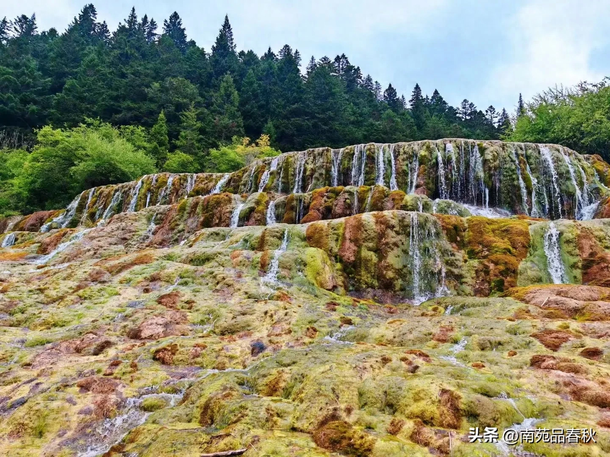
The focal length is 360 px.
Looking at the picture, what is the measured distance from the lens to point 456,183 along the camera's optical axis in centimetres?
2612

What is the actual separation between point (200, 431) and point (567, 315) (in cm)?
920

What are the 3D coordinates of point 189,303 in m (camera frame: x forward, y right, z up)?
(10.19, -3.26, -2.13)

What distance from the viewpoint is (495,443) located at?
14.1ft

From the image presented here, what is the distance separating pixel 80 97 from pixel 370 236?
5605 centimetres

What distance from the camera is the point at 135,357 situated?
7402mm

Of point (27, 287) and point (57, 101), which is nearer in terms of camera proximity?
point (27, 287)

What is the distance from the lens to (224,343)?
8.05 meters

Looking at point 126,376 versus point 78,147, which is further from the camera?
point 78,147

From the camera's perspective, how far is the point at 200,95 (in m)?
63.1

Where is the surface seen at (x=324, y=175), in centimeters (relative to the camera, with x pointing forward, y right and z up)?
(2895, 155, 428)

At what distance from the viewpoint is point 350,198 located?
21000 mm

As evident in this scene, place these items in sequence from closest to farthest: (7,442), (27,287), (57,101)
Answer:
(7,442) → (27,287) → (57,101)

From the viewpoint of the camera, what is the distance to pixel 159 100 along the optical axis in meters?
55.4

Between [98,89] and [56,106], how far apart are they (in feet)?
20.6

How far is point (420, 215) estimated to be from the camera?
14.8m

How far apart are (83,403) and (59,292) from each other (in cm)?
648

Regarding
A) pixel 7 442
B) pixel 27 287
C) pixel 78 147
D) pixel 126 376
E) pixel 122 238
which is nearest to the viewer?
pixel 7 442

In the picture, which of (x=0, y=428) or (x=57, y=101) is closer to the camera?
(x=0, y=428)

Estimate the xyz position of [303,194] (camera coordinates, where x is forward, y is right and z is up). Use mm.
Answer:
(21797, -116, 2067)

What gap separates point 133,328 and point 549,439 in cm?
835

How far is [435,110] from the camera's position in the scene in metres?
73.0

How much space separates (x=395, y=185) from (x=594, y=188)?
12.9 metres
